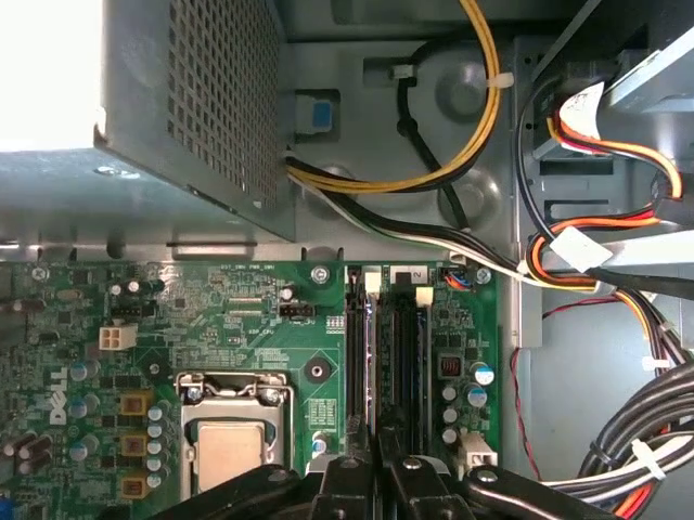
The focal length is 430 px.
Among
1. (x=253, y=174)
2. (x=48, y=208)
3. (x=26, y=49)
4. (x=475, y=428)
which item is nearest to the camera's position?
(x=26, y=49)

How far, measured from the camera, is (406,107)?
0.674 ft

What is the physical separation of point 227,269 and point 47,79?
0.481 ft

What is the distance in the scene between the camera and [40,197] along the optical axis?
0.09 m

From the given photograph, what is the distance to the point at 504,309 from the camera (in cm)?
19.9

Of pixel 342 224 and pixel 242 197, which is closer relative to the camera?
pixel 242 197

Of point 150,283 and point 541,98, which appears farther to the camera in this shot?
point 150,283

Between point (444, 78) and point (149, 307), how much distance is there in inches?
6.95

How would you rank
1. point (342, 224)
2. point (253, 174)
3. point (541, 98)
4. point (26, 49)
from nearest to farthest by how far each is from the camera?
point (26, 49) < point (253, 174) < point (541, 98) < point (342, 224)

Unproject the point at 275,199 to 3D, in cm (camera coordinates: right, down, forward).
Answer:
(-2.6, -2.5, 16.3)

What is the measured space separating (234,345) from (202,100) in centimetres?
12.9

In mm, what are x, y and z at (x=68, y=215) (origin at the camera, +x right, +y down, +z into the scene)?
(-76, -14, 117)

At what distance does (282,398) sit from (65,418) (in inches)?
4.07

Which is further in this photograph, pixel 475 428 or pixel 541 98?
pixel 475 428

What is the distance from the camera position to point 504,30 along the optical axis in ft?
0.64

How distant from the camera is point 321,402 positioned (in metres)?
0.19

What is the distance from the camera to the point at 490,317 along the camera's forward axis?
7.52 inches

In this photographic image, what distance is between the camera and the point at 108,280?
0.652 feet

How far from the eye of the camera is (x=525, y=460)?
7.77 inches

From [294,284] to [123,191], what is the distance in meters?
0.12

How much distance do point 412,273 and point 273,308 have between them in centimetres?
6.4

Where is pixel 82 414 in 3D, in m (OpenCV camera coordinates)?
(-0.119, 0.068, 0.193)

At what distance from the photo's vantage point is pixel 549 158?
0.637ft
